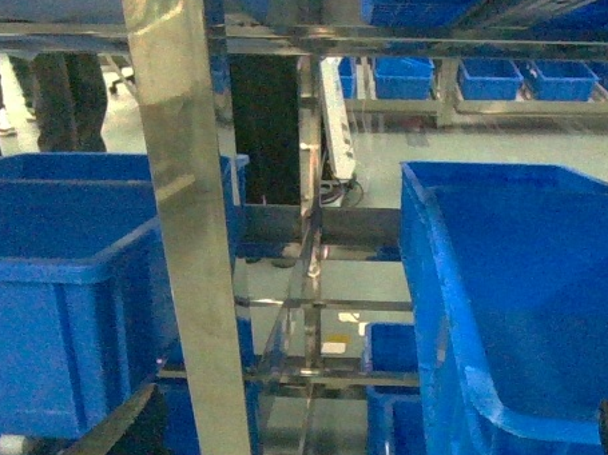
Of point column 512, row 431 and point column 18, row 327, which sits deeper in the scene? Point column 18, row 327, I'd say.
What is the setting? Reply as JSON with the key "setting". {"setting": "metal racks holding plastic bins"}
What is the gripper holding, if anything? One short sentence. The gripper doesn't appear to be holding anything.
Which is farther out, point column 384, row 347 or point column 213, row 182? Point column 384, row 347, I'd say.
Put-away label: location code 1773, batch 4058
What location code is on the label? Location code 1773
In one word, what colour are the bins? Blue
